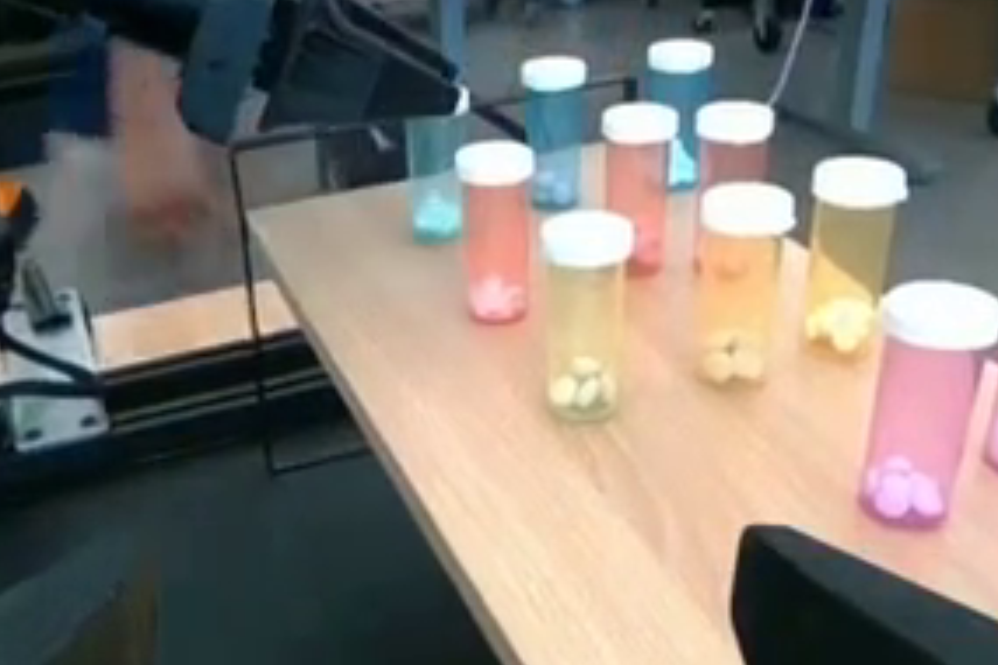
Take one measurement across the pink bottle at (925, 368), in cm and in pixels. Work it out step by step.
Physical span ~ 6.3 cm
Edge pixels: (882, 518), (950, 286)
Span in pixels = sqrt((950 - 882)**2 + (518 - 286)**2) = 242 px
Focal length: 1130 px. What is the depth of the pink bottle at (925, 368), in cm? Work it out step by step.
Depth = focal length * physical span / span in pixels = 1130 * 6.3 / 242 = 29.4 cm
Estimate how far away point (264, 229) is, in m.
0.50
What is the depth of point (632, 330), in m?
0.40
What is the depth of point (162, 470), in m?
0.60
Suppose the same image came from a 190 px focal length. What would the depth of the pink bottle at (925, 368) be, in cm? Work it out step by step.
Depth = focal length * physical span / span in pixels = 190 * 6.3 / 242 = 4.9 cm
